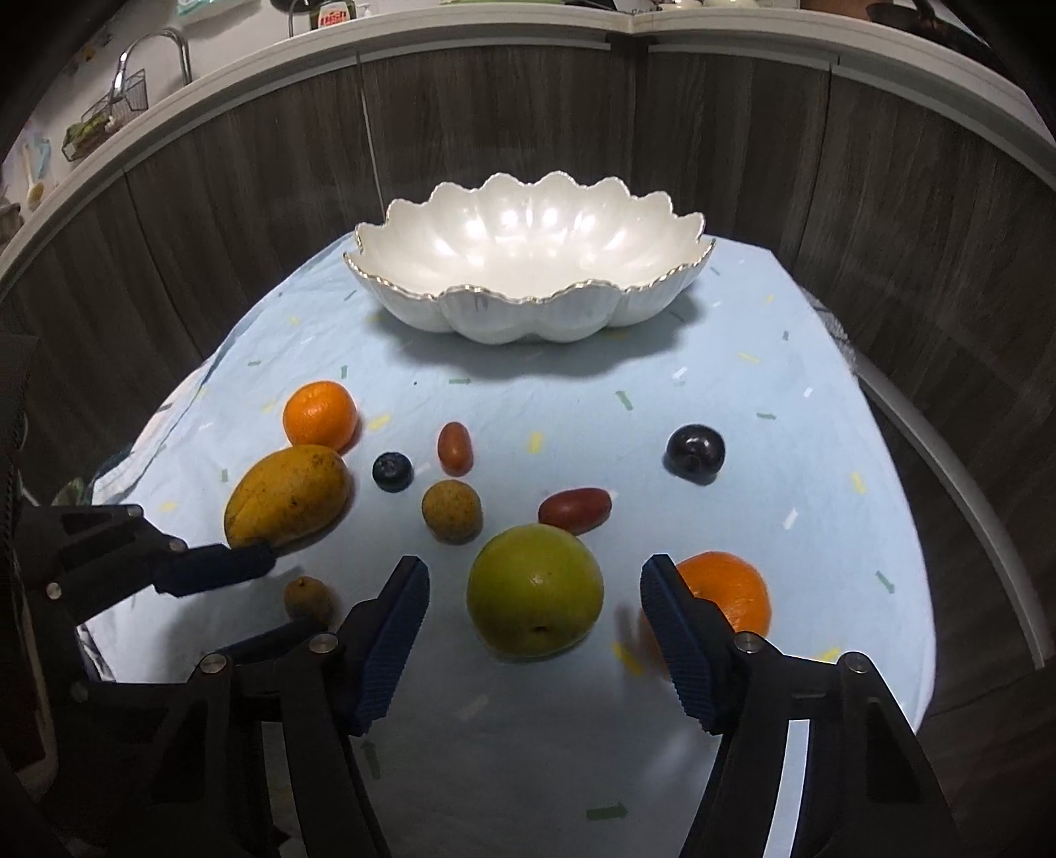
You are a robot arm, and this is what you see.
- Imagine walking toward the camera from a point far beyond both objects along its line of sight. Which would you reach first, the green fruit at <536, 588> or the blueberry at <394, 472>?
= the blueberry
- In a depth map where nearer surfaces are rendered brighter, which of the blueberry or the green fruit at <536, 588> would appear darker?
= the blueberry
